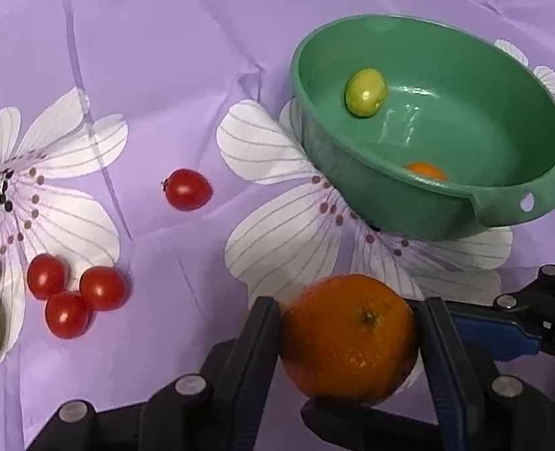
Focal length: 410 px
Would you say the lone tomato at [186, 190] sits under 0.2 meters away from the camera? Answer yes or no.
no
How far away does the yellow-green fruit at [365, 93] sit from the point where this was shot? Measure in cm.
32.0 centimeters
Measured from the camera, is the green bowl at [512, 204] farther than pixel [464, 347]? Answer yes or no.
yes
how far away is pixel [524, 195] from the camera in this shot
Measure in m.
0.194 meters
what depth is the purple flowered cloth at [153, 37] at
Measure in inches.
15.6 inches
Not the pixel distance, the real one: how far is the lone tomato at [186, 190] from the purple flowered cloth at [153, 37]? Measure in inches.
9.2 inches
